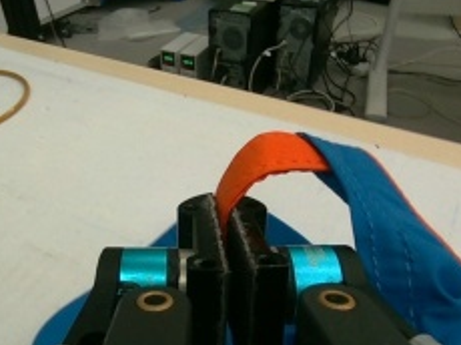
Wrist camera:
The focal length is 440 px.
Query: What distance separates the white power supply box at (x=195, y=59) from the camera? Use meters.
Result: approx. 1.759 m
